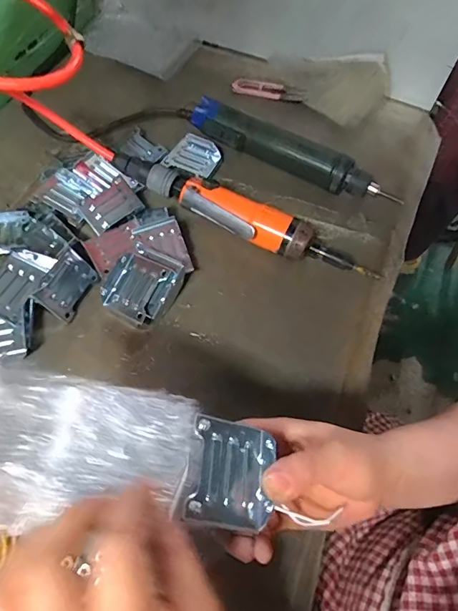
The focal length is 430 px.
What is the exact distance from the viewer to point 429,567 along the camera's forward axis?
0.976ft

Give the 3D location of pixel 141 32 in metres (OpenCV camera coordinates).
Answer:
(-0.126, -0.392, 0.612)

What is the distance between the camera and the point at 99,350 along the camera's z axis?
1.282 ft

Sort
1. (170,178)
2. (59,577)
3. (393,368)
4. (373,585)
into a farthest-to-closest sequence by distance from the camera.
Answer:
(393,368) → (170,178) → (373,585) → (59,577)

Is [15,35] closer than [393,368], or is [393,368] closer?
[15,35]

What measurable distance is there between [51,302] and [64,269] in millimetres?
32

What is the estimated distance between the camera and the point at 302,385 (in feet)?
1.249

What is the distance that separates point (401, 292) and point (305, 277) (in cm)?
96.3

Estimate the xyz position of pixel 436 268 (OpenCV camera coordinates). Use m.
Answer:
(0.644, -0.114, 1.320)

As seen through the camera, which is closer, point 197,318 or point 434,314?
point 197,318

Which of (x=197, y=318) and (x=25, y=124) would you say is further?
(x=25, y=124)

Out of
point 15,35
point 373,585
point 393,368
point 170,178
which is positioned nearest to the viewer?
point 373,585

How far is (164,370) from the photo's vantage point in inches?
15.02

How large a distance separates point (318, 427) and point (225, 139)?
366mm

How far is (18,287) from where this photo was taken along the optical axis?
0.391 metres

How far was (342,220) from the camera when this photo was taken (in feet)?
1.538

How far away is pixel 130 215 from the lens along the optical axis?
1.464 ft

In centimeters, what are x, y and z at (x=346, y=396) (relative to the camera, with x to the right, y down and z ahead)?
(10.5, 8.0, 37.9)

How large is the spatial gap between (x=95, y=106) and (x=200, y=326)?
0.326 meters

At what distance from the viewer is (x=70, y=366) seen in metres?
0.381

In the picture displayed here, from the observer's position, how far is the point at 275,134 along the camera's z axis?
485 millimetres

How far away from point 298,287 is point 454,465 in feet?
0.656

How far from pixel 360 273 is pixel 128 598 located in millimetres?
344
